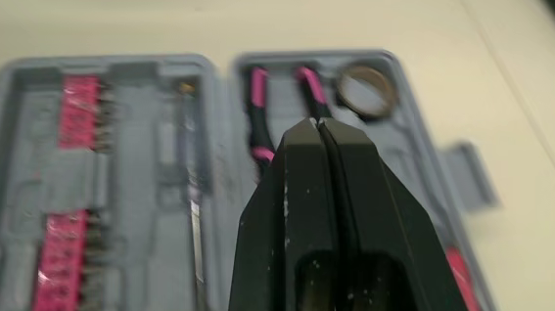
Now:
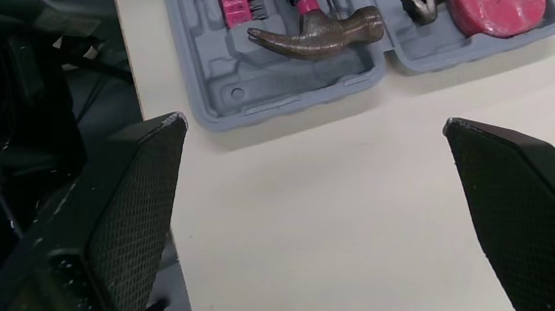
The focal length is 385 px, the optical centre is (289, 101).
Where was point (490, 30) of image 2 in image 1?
out of view
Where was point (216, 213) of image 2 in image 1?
out of view
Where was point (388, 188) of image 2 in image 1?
out of view
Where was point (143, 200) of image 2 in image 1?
on the gripper
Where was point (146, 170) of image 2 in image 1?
on the gripper
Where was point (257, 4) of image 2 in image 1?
[95, 284]
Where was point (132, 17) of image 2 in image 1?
out of view
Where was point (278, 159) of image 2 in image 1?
out of view
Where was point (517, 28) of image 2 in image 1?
out of view
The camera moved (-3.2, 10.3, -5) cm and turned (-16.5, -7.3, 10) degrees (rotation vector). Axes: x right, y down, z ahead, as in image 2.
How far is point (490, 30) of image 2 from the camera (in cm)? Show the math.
In image 1: out of view, so can't triangulate
Depth ≈ 23.5 cm
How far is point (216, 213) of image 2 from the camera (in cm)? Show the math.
In image 1: out of view, so can't triangulate
Depth ≈ 22.4 cm
